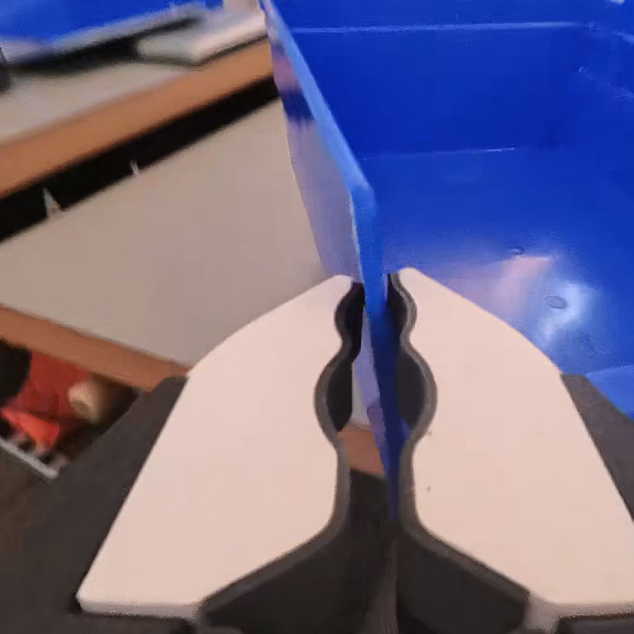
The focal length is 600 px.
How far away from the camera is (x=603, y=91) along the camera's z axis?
34.3 cm

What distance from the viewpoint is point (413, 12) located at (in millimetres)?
342

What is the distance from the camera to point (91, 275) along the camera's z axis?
0.375 metres

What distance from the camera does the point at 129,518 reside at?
0.245 feet

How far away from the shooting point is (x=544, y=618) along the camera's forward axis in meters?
0.059

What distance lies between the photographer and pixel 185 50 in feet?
1.868
